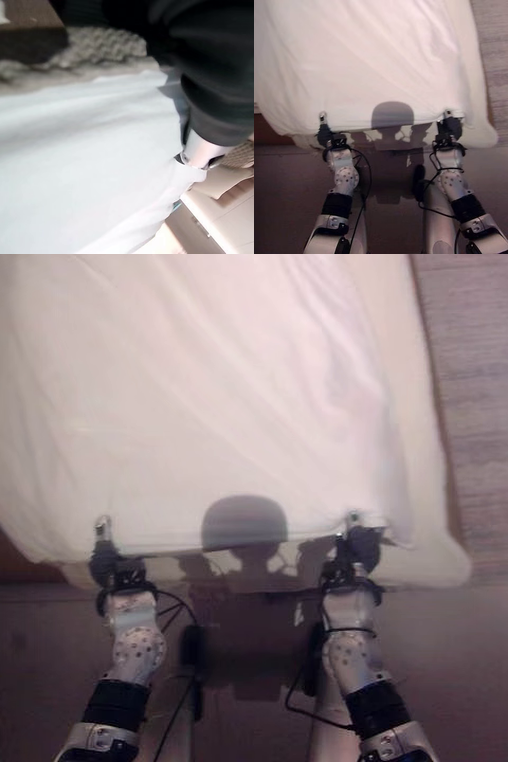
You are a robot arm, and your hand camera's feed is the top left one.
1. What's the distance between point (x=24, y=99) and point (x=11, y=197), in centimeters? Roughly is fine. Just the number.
6
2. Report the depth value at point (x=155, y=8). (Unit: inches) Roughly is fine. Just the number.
4
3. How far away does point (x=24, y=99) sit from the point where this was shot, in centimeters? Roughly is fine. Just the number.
12
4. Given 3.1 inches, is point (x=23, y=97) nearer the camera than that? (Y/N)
N
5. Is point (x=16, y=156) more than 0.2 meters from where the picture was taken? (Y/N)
N
